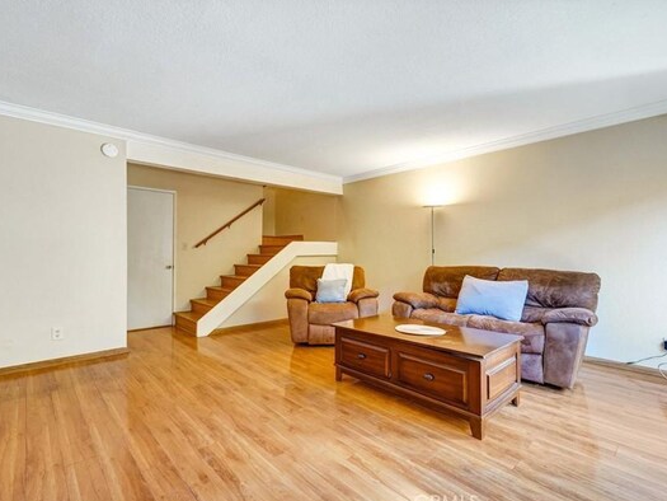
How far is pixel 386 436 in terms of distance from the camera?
78.7 inches

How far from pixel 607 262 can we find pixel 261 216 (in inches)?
191

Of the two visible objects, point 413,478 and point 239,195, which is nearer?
point 413,478

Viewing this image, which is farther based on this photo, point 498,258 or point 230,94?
point 498,258

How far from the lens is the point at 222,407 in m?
2.30

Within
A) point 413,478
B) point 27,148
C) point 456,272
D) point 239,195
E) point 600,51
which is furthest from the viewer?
point 239,195

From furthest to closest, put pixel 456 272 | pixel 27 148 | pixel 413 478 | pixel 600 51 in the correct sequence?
pixel 456 272, pixel 27 148, pixel 600 51, pixel 413 478

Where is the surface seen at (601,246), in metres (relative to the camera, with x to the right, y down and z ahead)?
(2.59, -0.05, 3.36)

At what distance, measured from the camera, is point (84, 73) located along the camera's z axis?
225 cm

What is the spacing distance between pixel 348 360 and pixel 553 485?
1450mm

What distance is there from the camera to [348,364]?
275 cm

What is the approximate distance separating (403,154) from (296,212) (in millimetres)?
3080

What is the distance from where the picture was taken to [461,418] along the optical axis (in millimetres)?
2240

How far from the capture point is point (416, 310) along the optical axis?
3557 mm

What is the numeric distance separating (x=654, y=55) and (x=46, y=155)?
490cm

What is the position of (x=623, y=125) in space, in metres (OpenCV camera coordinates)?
(2.72, -1.19, 3.26)

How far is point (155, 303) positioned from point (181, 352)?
1.52 m

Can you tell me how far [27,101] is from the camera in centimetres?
265

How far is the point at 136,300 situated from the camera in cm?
450

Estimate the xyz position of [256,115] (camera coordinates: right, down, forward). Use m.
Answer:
(-0.74, -1.28, 3.04)

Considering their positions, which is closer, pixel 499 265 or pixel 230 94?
pixel 230 94

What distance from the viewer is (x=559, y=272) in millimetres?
3303

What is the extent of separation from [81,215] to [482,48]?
12.2 feet
